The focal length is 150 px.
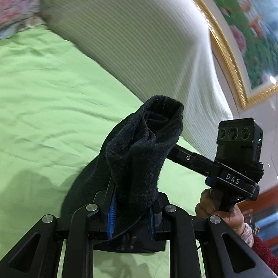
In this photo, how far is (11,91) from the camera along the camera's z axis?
21.2 centimetres

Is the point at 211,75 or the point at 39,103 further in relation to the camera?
the point at 211,75

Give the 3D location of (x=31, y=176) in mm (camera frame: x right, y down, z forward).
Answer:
(-191, 66, 205)

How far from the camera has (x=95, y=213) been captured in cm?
7.3

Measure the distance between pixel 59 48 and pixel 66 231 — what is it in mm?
462

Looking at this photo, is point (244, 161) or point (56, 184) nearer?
point (244, 161)

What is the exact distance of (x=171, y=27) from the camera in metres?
0.34

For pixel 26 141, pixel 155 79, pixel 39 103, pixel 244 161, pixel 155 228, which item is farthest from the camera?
pixel 155 79

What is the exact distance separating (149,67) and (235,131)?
37.4 centimetres

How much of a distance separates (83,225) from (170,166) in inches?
22.96

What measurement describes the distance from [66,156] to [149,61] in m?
0.39

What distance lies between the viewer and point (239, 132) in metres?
0.18

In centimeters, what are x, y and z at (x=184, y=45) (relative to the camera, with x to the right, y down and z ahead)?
(15.0, -30.5, 39.2)

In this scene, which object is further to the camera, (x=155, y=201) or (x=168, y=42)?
(x=168, y=42)

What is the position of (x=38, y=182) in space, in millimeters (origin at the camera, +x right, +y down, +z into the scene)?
(-180, 78, 212)

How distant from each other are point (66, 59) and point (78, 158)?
0.29m

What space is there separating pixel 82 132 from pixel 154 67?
322 millimetres

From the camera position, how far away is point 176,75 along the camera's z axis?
485 mm

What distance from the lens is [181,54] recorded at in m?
0.42

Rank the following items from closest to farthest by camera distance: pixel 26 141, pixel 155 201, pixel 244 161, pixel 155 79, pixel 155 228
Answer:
1. pixel 155 228
2. pixel 155 201
3. pixel 244 161
4. pixel 26 141
5. pixel 155 79

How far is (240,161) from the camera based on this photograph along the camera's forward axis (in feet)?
0.58

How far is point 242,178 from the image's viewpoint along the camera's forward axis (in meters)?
0.16

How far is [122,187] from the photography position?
0.316 feet
